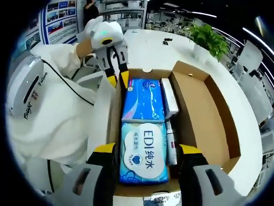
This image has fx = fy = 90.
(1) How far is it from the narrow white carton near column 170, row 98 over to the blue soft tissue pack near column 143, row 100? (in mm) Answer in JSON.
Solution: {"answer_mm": 68}
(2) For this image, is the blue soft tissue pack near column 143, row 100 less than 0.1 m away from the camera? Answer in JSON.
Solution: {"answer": false}
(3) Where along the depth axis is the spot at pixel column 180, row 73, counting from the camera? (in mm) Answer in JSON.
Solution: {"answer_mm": 261}
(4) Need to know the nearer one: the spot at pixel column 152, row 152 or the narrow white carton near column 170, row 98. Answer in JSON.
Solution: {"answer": "spot at pixel column 152, row 152"}
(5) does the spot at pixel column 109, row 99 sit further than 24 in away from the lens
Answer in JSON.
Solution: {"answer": false}
